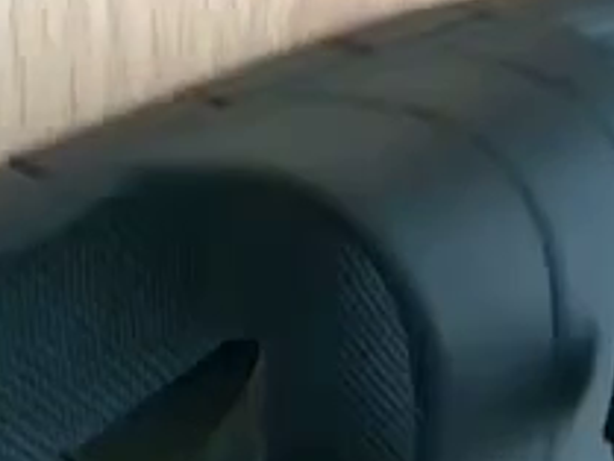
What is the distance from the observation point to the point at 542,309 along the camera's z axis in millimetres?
110

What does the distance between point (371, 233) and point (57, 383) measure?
5.2cm

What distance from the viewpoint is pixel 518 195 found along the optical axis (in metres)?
0.110

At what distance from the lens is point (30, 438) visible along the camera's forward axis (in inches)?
4.99

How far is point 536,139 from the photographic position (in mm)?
117

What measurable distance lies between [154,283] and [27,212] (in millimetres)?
18

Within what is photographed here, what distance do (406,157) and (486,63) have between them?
0.097 feet

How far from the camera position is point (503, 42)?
0.137 m

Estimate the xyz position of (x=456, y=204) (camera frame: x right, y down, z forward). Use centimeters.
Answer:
(1.7, -0.3, 10.5)

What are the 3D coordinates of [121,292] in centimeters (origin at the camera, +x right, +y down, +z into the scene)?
(-2.4, 0.8, 12.6)

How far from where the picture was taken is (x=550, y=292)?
11.1cm

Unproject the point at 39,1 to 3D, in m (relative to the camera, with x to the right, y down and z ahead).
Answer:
(-0.037, -0.032, 0.133)

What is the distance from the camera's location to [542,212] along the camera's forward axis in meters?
0.111

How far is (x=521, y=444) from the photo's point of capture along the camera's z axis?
11.1 cm

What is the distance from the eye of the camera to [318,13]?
0.183 metres
